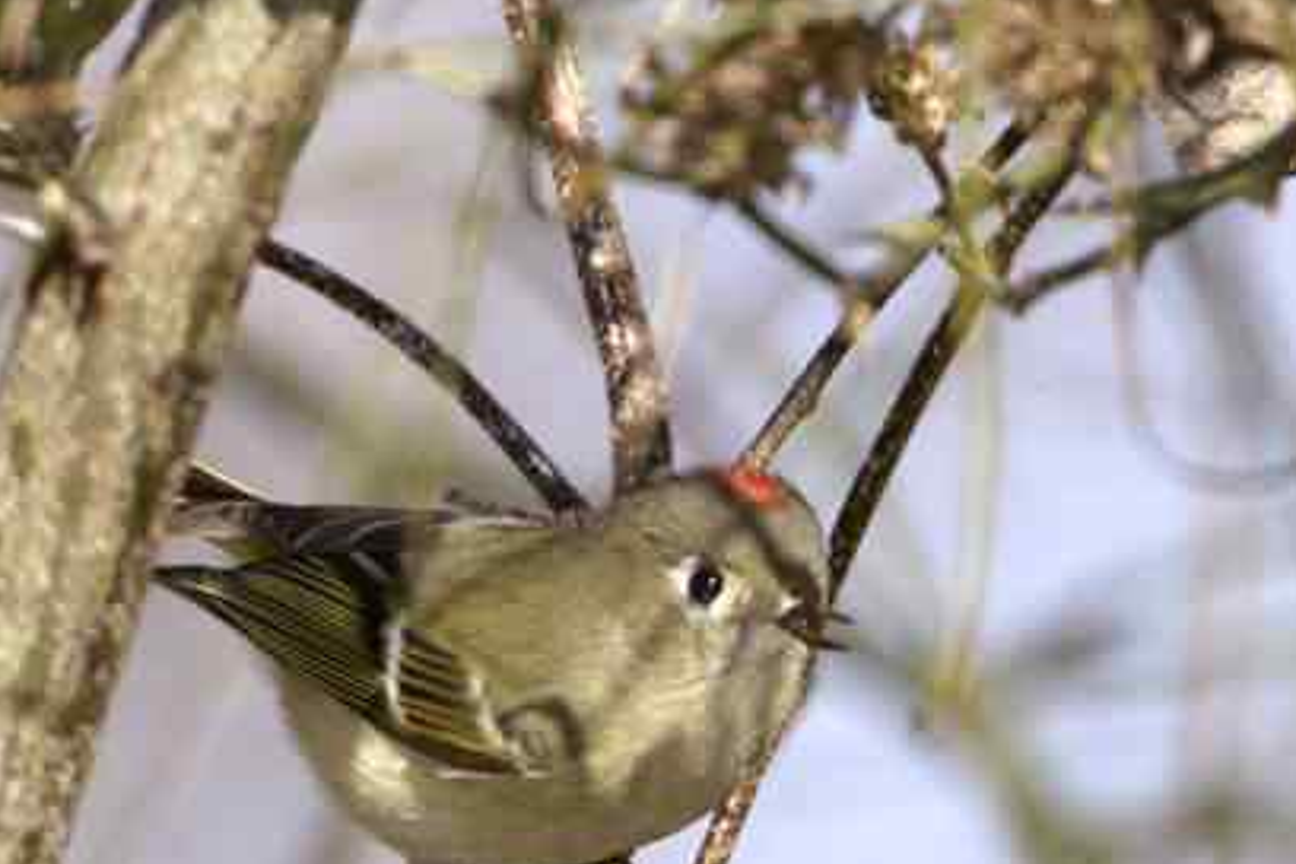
Can you tell how far the small bird is from the camera in cm? Reply in plain English.
Answer:
That's 44.6 cm.
